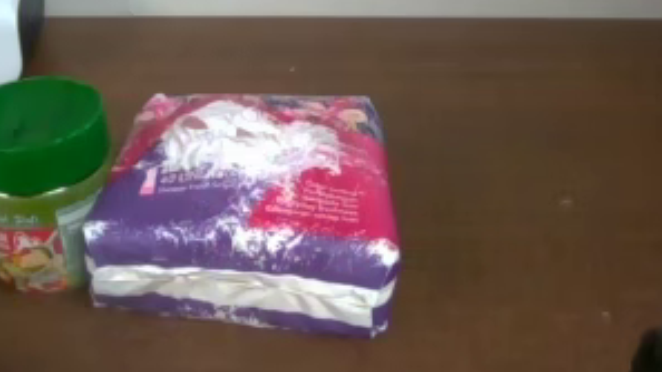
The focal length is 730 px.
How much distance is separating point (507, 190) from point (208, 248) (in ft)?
0.639

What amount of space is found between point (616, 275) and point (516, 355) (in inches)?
3.10

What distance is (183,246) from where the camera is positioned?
30.0 cm

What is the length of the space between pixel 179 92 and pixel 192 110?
0.161 m

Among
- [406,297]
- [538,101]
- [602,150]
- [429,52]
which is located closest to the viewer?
[406,297]

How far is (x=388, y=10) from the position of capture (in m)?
0.622

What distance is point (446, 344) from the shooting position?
33.1cm

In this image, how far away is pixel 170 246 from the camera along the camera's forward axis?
11.81 inches

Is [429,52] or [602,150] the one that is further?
[429,52]

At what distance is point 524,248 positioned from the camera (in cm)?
38.4

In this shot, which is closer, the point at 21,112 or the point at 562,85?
the point at 21,112

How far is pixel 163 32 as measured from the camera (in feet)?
1.928

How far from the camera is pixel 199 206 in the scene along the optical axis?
0.998 feet

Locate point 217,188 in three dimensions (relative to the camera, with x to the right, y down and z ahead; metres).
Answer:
(-0.049, 0.001, 0.308)

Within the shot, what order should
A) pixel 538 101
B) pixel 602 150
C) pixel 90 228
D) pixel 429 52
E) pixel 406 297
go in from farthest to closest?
pixel 429 52 → pixel 538 101 → pixel 602 150 → pixel 406 297 → pixel 90 228

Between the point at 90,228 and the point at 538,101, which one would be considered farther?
the point at 538,101

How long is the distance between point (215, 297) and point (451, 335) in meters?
0.105

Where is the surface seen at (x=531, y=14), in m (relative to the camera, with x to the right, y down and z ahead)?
(0.172, -0.149, 0.630)

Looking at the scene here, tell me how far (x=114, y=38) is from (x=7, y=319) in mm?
308

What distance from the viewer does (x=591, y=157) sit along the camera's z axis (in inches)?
17.91

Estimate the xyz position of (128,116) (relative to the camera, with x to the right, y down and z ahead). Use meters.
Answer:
(-0.137, -0.046, 0.474)

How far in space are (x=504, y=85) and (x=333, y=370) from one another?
28.7cm

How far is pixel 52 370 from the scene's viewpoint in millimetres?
305
